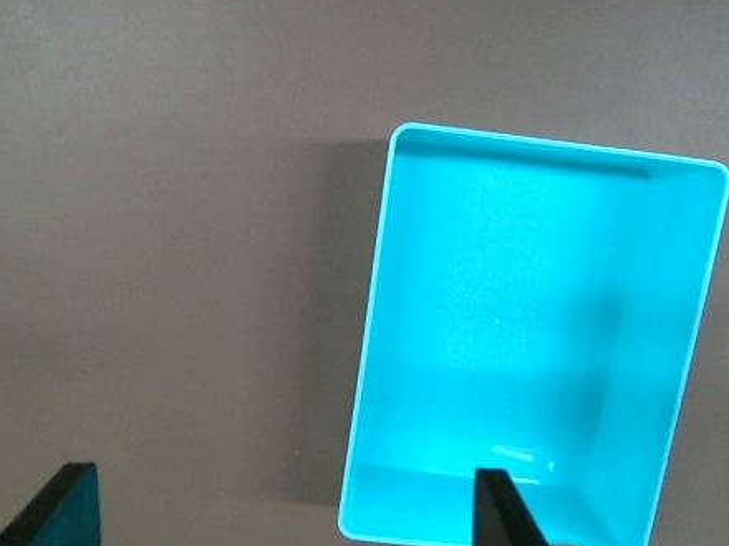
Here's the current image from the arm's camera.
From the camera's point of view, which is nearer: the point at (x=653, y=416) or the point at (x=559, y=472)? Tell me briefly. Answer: The nearer one is the point at (x=653, y=416).
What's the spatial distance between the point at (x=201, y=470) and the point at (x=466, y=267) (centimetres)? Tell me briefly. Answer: Estimated: 30.8 centimetres.
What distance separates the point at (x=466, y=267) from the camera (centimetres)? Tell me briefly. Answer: The depth is 56.7 centimetres.
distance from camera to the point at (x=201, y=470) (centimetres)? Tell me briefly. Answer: 59.6 centimetres from the camera.
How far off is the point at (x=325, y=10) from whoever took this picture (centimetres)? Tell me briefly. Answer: The camera is 52.5 centimetres from the point at (x=325, y=10).
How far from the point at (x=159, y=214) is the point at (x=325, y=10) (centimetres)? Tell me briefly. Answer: Estimated: 22.4 centimetres.
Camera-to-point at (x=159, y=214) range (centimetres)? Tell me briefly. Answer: I'd say 55.1 centimetres.
